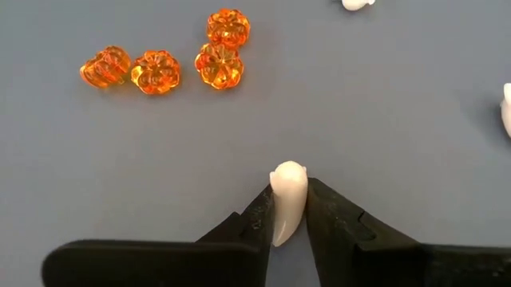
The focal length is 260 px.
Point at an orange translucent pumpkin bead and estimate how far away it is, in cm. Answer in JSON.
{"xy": [104, 70], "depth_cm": 12.7}
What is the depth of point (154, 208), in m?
0.114
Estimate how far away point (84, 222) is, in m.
0.112
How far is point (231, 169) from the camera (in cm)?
12.2
